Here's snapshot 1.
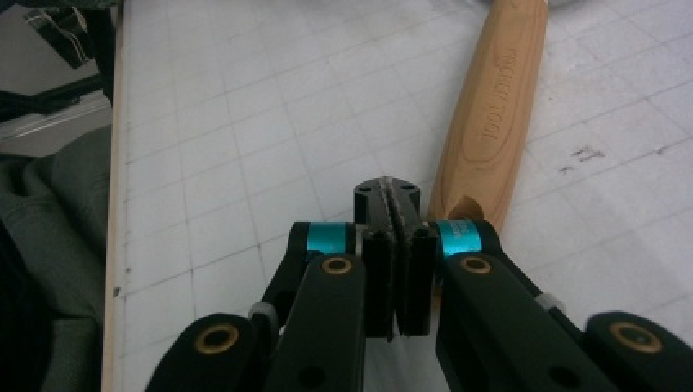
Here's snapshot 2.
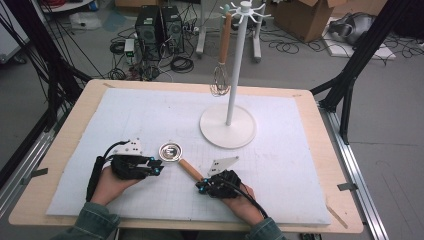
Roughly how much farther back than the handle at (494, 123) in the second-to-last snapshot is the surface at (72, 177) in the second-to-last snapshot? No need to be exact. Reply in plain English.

That's about 14 cm.

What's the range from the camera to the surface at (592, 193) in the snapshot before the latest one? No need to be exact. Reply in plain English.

I'd estimate 11 cm.

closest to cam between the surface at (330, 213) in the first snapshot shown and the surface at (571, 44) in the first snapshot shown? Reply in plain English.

Looks like the surface at (330, 213) in the first snapshot shown.

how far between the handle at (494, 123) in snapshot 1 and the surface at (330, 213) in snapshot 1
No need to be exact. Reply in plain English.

Straight line: 6 cm.

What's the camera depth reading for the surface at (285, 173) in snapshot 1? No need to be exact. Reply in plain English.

I'd say 13 cm.

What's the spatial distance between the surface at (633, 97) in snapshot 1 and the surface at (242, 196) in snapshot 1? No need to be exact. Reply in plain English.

Straight line: 14 cm.

